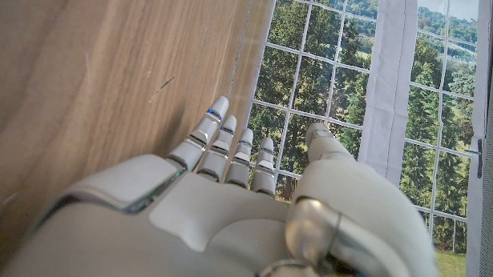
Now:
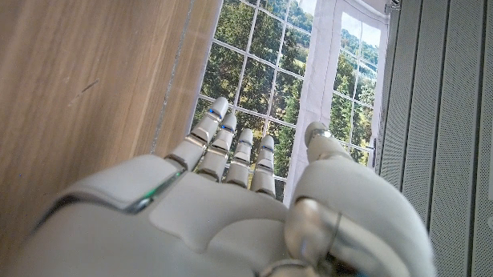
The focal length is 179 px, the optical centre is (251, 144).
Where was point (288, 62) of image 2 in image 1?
[349, 55]
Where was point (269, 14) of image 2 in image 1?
[325, 7]
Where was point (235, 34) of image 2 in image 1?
[288, 34]
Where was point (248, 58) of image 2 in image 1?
[303, 57]
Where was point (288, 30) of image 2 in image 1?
[347, 20]
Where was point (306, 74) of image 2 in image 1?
[372, 67]
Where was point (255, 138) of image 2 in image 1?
hidden
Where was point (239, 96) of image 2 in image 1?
[294, 98]
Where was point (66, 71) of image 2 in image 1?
[148, 64]
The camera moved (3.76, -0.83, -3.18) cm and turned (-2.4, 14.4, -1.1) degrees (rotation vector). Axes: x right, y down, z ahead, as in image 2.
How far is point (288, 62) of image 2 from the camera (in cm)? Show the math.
Match in image 1: (349, 55)
Lens distortion: small, but non-square pixels can throw off triangulation
Estimated depth: about 73.9 cm
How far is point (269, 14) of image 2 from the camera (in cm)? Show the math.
Match in image 1: (325, 7)
Lens distortion: small, but non-square pixels can throw off triangulation
Estimated depth: about 73.3 cm
